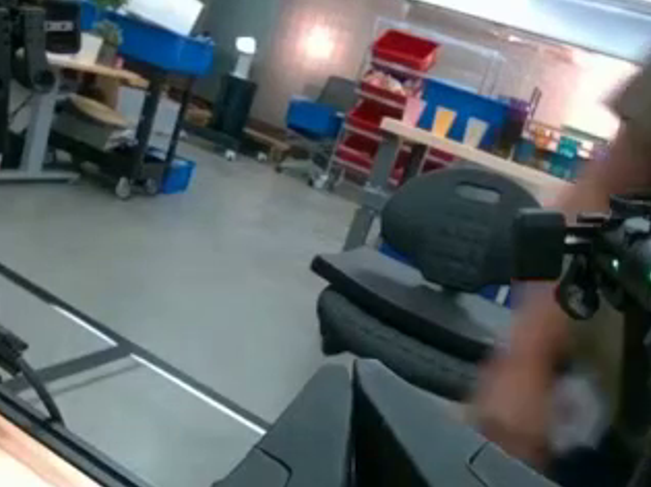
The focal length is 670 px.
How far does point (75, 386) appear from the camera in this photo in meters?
1.76

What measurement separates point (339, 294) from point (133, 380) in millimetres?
876

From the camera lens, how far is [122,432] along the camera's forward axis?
1.63m

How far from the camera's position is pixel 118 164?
3.60 meters

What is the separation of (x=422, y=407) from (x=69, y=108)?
12.483 feet

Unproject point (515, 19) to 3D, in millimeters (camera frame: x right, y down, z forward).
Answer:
(1119, -1329, 4111)

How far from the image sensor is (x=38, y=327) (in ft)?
6.60

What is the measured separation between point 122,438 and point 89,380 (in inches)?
10.86

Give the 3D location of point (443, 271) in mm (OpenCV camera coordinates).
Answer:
(224, 55, 1310)

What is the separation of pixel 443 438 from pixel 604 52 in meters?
4.38

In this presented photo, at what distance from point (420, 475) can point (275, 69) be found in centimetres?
438.8

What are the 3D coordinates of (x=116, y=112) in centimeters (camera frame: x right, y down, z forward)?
(-113.6, -70.8, 359.1)

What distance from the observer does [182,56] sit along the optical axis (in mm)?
3433

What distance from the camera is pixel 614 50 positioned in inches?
158.36

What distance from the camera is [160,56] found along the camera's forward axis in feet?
11.21

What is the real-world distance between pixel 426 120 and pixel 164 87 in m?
1.46

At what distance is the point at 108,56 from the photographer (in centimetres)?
342.0

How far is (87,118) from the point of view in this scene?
354.5cm
